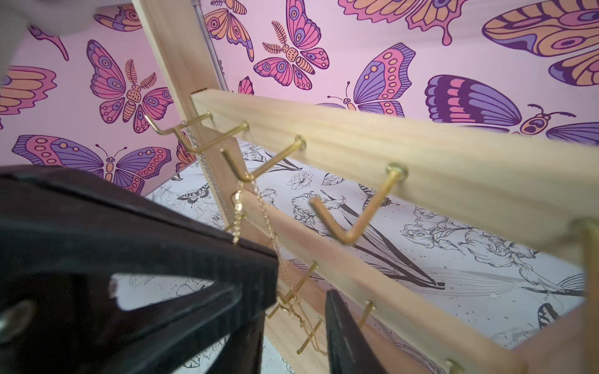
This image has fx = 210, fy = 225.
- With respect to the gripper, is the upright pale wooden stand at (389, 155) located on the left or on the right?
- right
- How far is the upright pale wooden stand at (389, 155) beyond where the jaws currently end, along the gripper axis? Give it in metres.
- approximately 0.005m
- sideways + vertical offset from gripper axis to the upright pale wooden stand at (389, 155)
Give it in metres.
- 0.031m to the right, then 0.064m up
